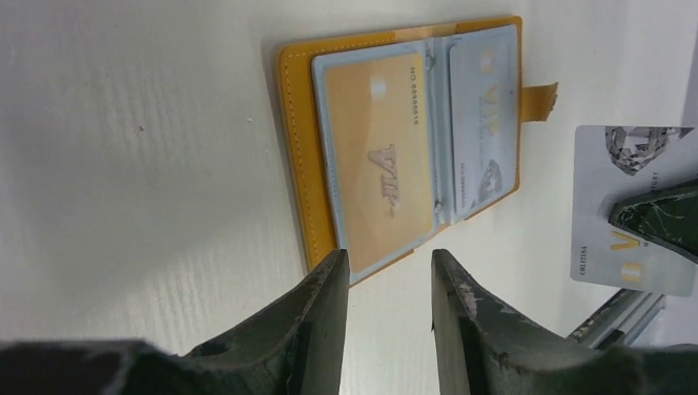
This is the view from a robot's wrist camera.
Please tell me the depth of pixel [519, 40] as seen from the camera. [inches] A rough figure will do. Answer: 10 inches.
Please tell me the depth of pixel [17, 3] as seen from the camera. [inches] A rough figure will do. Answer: 5 inches.
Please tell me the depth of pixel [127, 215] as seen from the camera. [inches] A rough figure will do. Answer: 6 inches.
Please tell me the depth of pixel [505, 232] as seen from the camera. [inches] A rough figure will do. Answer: 11 inches.
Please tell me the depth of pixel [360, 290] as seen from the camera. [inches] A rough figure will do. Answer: 8 inches.
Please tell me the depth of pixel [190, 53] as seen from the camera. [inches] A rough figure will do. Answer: 6 inches.
